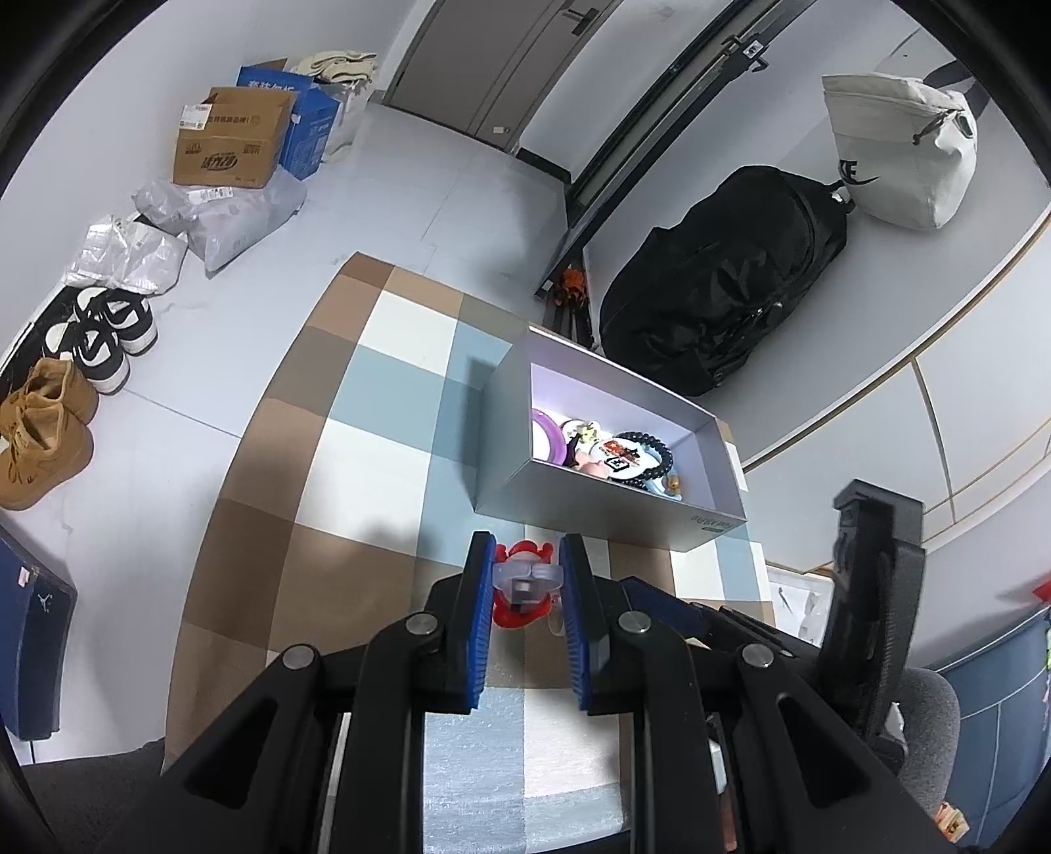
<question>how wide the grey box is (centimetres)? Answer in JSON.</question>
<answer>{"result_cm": 11.4}</answer>
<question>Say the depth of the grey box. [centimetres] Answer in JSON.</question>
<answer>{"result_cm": 26.5}</answer>
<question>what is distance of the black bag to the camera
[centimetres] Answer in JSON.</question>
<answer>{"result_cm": 52.0}</answer>
